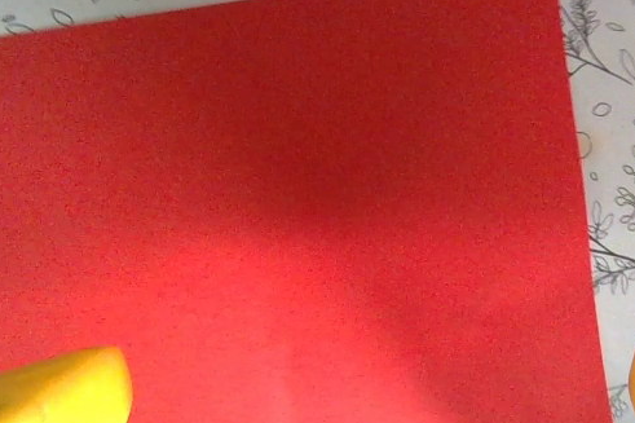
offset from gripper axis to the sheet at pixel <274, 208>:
Left: 3 centimetres / up: 0 centimetres.
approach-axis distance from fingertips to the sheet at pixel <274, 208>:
6 centimetres.
